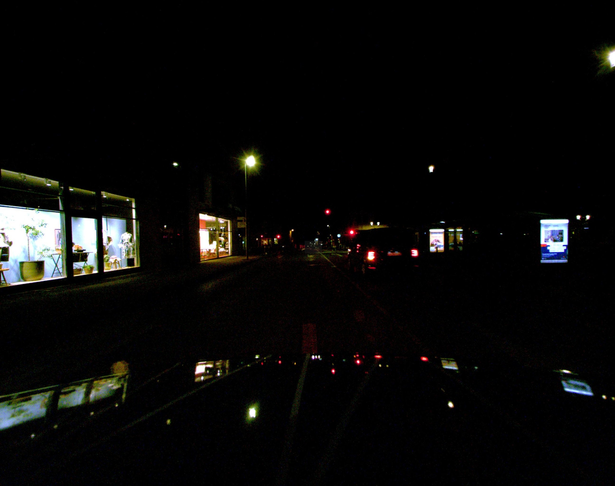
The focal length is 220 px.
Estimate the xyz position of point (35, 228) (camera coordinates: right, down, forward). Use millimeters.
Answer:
(-8951, -564, 7078)

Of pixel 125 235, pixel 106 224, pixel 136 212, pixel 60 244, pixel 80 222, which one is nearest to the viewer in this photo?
pixel 60 244

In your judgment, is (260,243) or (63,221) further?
(260,243)

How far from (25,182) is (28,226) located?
4.58 ft

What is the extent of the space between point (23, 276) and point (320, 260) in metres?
15.1

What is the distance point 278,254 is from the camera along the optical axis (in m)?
27.7

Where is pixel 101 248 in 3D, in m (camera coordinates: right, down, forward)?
(-8.25, 0.11, 8.61)

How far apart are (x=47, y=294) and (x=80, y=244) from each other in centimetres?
257

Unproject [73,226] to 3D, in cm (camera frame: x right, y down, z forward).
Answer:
(-899, -70, 826)

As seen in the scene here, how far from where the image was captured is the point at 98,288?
7421mm

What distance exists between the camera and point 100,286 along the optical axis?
778cm

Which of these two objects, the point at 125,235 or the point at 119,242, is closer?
the point at 119,242

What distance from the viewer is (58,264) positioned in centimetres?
776

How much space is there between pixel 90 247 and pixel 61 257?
1.84 meters

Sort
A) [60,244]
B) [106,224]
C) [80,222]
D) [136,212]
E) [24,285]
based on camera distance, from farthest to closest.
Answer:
[136,212]
[106,224]
[80,222]
[60,244]
[24,285]

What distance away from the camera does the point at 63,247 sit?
23.7 ft

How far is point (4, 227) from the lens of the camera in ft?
21.1

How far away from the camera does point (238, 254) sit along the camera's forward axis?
23.0 m

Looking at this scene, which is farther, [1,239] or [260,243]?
[260,243]

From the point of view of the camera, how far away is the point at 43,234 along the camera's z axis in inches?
290

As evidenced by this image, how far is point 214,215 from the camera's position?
17.9 metres

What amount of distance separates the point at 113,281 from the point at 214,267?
5097mm

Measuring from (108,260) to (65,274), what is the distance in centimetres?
188
